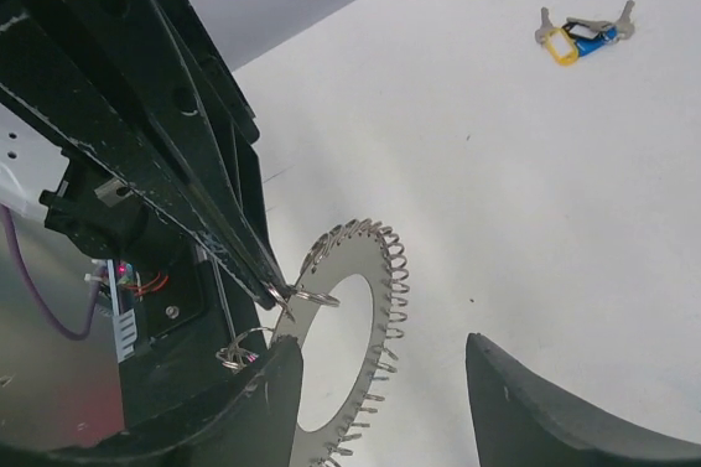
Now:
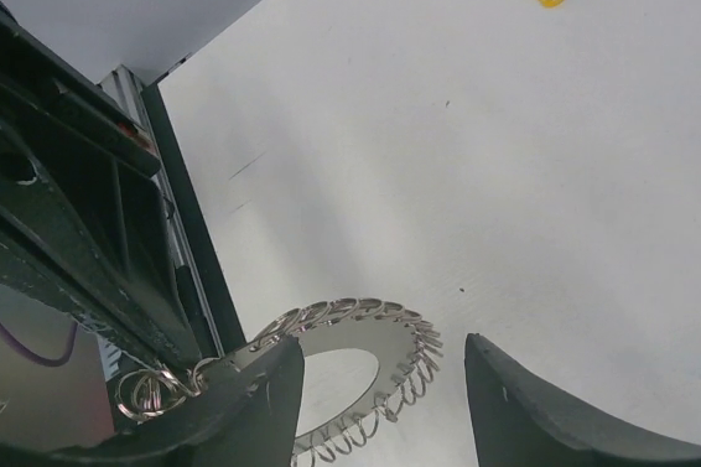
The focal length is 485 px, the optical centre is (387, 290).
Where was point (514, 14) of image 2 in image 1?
[533, 67]
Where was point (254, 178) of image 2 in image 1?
[283, 186]
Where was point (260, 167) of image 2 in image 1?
[290, 177]
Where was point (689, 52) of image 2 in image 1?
[681, 115]
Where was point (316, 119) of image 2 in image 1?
[347, 139]
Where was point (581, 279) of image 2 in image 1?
[580, 298]
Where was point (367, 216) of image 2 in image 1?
[388, 228]
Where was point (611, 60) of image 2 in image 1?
[615, 114]
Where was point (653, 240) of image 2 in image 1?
[644, 270]
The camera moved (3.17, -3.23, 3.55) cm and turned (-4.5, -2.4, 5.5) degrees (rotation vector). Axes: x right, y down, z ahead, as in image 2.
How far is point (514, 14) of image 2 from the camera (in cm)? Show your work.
Same point in image 1: (533, 67)
Lens distortion: small
Corrected for the turn = (533, 67) rotated by (4.5, 2.4, -5.5) degrees = (537, 1)
Shift in x = 537 − 514 = 23 px
Pixels from centre = 537 − 387 = 150 px
Depth = (focal length × move right − pixels from centre × move ahead) ÷ shift = (485 × 3.17 − 150 × 3.55) ÷ 23 = (1537.45 − 532.5) ÷ 23 = 1004.95 ÷ 23 = 43.7 cm
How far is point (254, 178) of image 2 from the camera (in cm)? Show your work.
Same point in image 1: (283, 186)
Lens distortion: small
Corrected for the turn = (283, 186) rotated by (4.5, 2.4, -5.5) degrees = (291, 156)
Shift in x = 291 − 254 = 37 px
Pixels from centre = 291 − 387 = -96 px
Depth = (focal length × move right − pixels from centre × move ahead) ÷ shift = (485 × 3.17 − (-96) × 3.55) ÷ 37 = (1537.45 − (-340.8)) ÷ 37 = 1878.25 ÷ 37 = 50.8 cm
